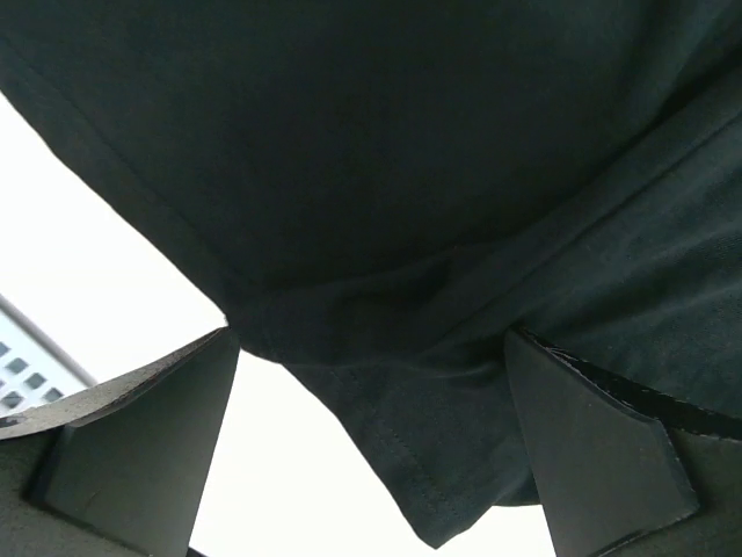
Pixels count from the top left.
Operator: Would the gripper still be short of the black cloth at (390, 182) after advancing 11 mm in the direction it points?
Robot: yes
